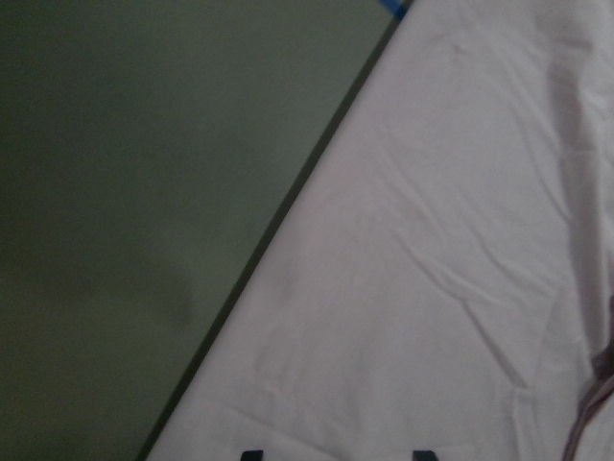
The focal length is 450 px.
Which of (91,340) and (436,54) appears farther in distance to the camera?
(436,54)

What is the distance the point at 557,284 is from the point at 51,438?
0.29 meters

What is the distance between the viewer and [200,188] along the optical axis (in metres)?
0.21

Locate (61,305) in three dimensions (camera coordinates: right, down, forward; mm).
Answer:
(-107, 32, 195)

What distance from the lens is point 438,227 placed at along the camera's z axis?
257 mm

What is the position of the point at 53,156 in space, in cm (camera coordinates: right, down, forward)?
(-11.4, -3.4, 19.9)

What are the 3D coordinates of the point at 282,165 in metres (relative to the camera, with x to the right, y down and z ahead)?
(-0.013, -0.035, 0.230)

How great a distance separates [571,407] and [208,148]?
269mm

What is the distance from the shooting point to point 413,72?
0.25 meters

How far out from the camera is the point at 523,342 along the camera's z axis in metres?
0.27

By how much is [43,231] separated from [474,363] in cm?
23.3

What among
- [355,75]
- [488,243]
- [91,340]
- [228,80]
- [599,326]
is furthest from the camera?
[599,326]

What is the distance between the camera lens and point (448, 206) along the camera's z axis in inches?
10.15

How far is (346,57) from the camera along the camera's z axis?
0.24 metres

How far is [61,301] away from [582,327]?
0.30 metres

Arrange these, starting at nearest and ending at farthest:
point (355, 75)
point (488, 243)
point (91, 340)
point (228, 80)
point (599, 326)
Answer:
point (91, 340), point (228, 80), point (355, 75), point (488, 243), point (599, 326)

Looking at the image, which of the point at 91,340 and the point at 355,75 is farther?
the point at 355,75

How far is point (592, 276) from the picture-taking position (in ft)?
0.94

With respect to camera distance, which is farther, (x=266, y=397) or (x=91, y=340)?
(x=266, y=397)

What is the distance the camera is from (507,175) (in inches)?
10.58

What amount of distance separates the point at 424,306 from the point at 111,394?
0.546ft

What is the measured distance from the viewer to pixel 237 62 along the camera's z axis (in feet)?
0.74

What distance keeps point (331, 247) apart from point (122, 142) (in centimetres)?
11.5
